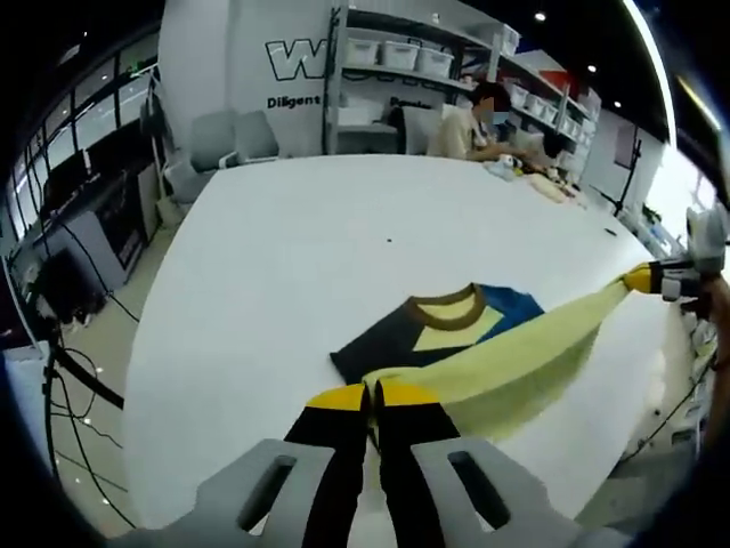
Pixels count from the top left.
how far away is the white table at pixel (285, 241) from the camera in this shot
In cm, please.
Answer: ~44.0 cm
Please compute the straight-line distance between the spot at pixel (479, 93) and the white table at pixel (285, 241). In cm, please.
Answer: ~137.0 cm
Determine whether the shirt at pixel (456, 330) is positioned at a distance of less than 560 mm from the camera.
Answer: Yes
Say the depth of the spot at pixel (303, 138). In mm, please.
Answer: ~2138 mm
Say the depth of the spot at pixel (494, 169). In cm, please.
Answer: ~95.1 cm
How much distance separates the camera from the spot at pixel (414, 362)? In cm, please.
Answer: ~28.0 cm
